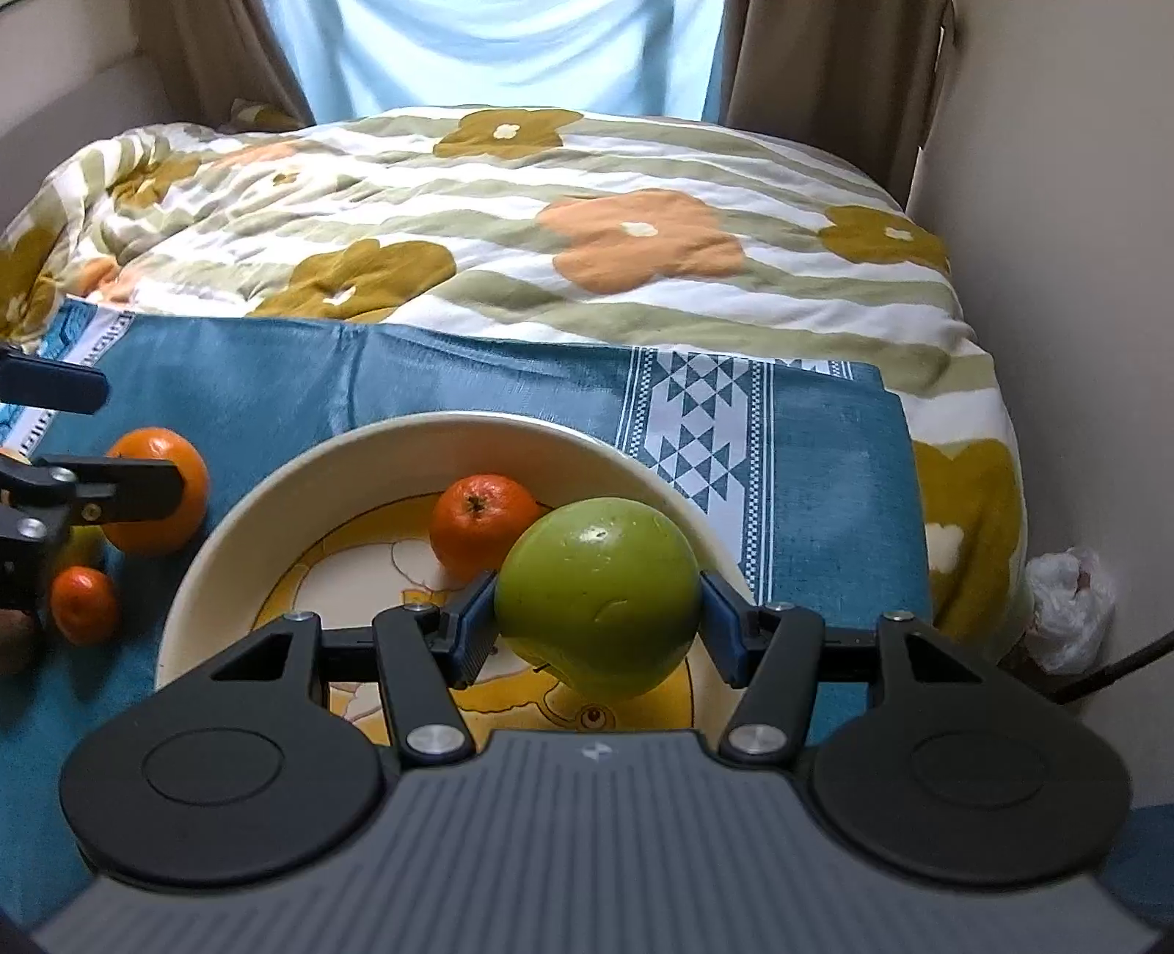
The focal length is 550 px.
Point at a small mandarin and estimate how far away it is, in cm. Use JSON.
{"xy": [481, 525], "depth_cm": 17.6}
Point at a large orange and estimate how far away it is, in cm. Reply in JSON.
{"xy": [194, 489], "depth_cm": 19.0}
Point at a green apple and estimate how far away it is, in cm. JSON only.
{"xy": [599, 595], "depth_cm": 11.6}
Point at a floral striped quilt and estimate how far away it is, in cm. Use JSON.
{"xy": [588, 221], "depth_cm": 72.2}
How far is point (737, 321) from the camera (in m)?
0.605
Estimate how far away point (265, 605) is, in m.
0.178
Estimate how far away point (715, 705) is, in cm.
15.5
